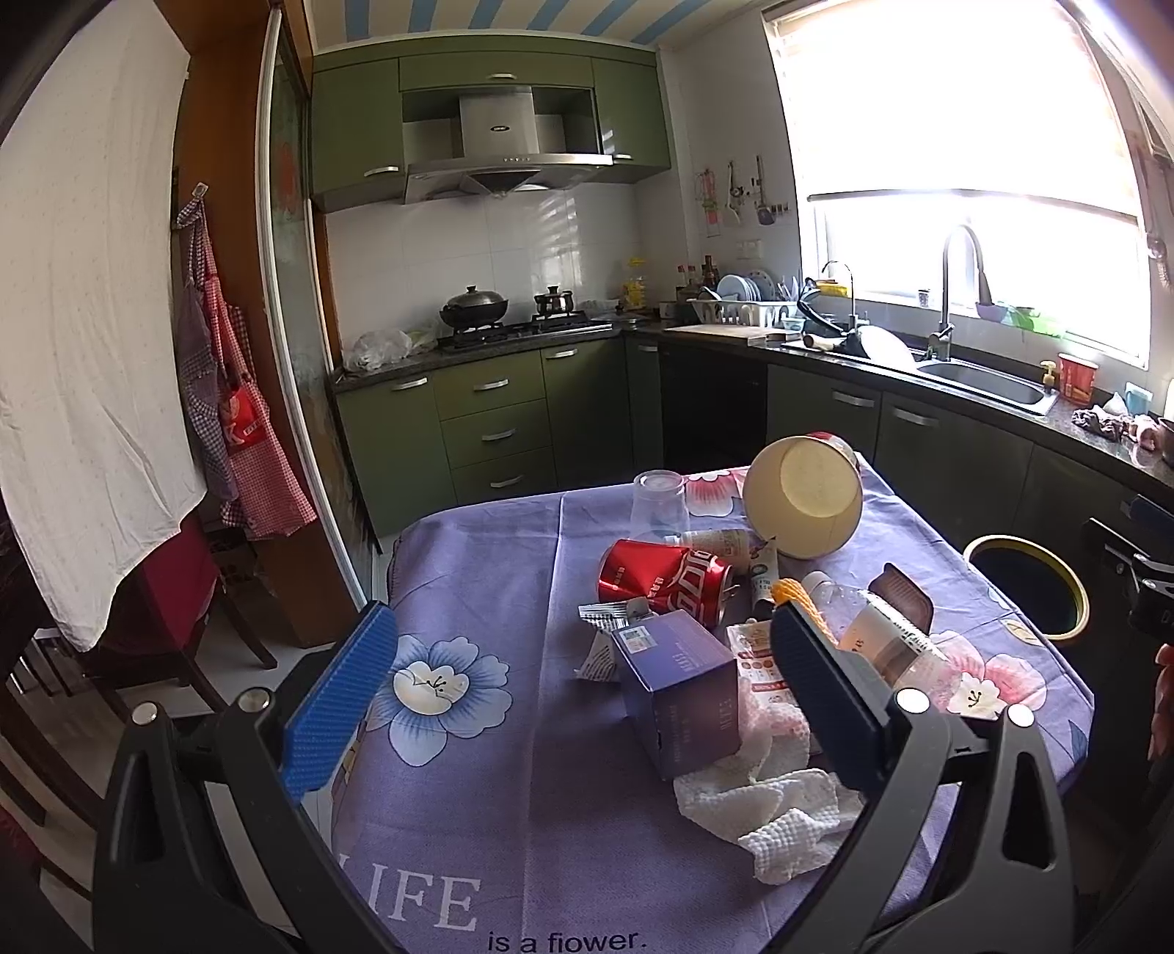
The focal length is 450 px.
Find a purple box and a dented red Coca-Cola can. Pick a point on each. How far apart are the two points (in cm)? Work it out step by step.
Purple box: at (679, 677), depth: about 22.1 cm
Dented red Coca-Cola can: at (679, 577), depth: about 36.1 cm
Difference in the image plane: about 3.7 cm
Depth difference = 36.1 - 22.1 = 14.0 cm
Distance = sqrt(difference in the image plane^2 + depth difference^2) = sqrt(3.7^2 + 14.0^2) = 14.5 cm
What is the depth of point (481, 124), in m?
1.55
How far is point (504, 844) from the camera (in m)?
0.21
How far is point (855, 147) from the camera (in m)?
1.11
